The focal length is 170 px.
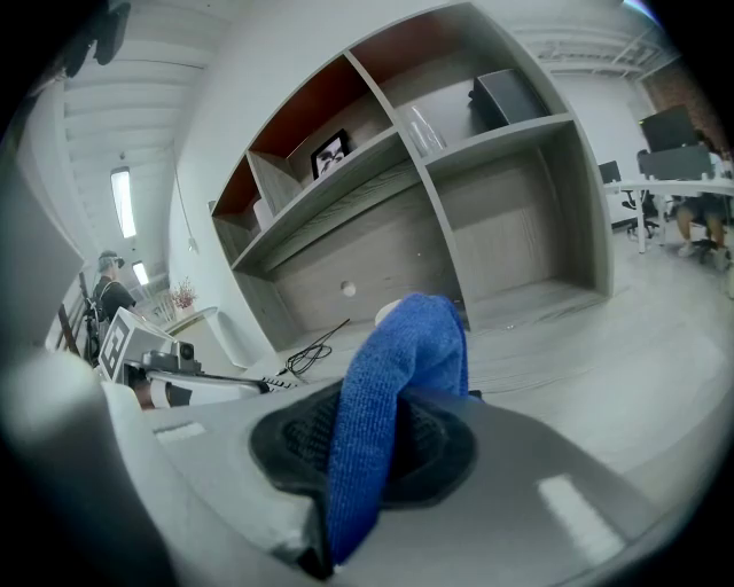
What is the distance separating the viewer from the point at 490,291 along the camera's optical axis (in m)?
0.345

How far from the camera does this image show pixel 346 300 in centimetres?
52.5

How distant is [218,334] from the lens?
150.2 cm

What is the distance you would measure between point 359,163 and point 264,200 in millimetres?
235

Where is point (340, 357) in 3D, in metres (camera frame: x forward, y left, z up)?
(0.375, 0.063, -0.147)

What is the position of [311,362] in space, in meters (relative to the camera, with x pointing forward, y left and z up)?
(0.398, 0.140, -0.174)

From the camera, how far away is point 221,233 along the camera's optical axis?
484mm

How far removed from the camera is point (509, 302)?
283 mm

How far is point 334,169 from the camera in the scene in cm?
24.9

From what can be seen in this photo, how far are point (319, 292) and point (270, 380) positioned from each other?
0.305 m

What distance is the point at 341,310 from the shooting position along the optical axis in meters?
0.549

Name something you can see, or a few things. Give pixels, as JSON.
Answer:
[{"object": "cloth", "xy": [396, 389]}]

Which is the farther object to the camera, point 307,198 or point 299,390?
point 307,198

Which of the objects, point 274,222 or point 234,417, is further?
point 274,222

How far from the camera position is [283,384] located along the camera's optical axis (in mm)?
304

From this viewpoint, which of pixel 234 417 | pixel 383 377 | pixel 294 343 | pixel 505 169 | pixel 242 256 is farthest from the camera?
pixel 294 343

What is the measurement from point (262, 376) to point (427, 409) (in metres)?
0.535

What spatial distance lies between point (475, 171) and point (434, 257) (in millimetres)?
204
